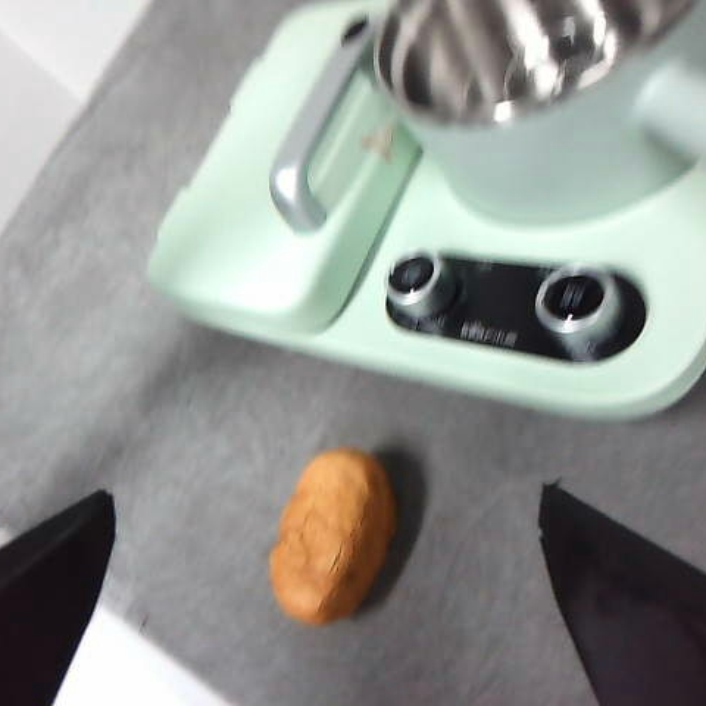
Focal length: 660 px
Q1. Teleop here, how wide is the potato so I can set the jaws, in cm? Leave out the unit.
A1. 6.1

Q2. What would the potato measure tip to tip, in cm? Leave out the unit.
A2. 9.0

Q3. Where along the depth axis is the potato, counting from the camera, in cm? Leave out the unit.
A3. 33.8

